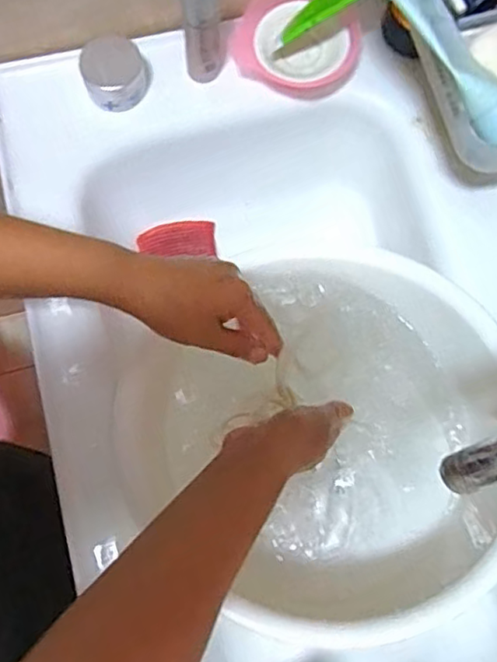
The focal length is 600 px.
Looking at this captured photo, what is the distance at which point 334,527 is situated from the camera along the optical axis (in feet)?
1.870

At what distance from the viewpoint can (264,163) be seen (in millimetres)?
637

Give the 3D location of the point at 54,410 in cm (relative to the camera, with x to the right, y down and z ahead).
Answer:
(-16.9, 6.8, 51.8)

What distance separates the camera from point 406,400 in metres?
0.581

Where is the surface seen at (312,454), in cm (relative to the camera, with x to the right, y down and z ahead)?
(4.6, 9.0, 44.4)

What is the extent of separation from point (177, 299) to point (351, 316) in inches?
9.34

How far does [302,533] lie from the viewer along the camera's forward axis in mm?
570

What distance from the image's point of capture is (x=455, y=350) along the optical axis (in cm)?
57.4

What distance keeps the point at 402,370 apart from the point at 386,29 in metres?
0.335

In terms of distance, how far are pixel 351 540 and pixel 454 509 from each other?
0.097 m

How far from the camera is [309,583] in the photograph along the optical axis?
56.8 cm

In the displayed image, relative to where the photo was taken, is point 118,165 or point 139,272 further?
point 118,165

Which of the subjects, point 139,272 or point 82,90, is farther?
point 82,90

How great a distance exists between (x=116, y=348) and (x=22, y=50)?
0.303 m

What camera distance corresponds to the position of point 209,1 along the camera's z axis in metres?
0.474

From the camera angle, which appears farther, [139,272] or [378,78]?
[378,78]

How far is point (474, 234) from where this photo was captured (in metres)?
0.612

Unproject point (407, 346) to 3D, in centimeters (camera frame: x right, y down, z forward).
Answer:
(15.5, 1.4, 58.8)

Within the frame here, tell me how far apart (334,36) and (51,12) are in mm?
268

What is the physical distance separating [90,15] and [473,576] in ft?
1.861

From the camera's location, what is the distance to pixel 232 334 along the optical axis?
1.476ft
